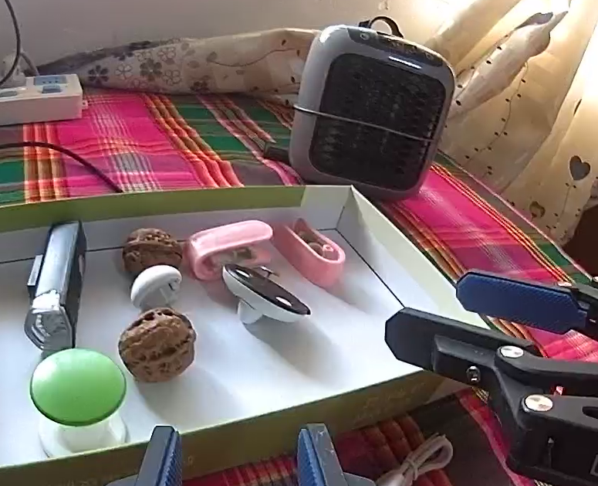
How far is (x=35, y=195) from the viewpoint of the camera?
0.904 feet

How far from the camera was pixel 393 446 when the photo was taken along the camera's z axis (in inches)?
7.66

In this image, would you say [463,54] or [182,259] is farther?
[463,54]

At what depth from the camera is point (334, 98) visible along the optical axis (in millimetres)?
346

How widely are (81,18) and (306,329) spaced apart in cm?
44.5

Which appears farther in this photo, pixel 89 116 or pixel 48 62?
pixel 48 62

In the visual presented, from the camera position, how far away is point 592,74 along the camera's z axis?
2.434ft

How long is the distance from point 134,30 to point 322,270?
40.4 centimetres

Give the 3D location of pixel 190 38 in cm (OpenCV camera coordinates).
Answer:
(-12.3, -25.4, 53.3)

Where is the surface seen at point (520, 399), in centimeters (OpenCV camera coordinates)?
(5.9, 3.8, 10.9)

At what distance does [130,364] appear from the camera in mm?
175

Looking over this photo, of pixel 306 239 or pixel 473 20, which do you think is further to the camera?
pixel 473 20

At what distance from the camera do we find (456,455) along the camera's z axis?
0.199 meters

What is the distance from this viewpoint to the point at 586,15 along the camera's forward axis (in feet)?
2.042

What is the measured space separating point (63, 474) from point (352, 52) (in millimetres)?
318

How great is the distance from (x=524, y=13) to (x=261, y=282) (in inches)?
23.62

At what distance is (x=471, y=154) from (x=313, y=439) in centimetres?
79.8

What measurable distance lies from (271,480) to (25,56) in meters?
0.481

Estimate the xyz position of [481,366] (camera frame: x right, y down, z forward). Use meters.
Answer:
(0.055, 0.035, 0.131)

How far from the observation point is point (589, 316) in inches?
6.59

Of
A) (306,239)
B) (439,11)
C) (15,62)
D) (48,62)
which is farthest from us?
(439,11)

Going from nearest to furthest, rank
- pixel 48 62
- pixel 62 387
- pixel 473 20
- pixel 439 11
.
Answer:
pixel 62 387
pixel 48 62
pixel 473 20
pixel 439 11

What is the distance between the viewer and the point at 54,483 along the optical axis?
0.387 feet
